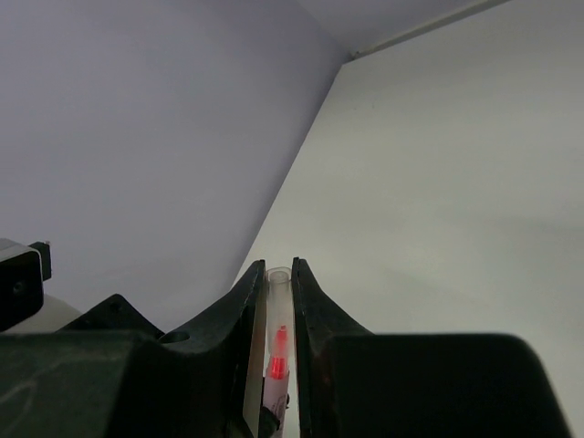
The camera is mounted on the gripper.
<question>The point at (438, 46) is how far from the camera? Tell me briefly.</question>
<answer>53.5 cm.</answer>
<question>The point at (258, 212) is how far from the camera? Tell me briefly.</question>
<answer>74.6 cm.</answer>
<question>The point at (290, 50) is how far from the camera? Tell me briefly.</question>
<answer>71.7 cm.</answer>
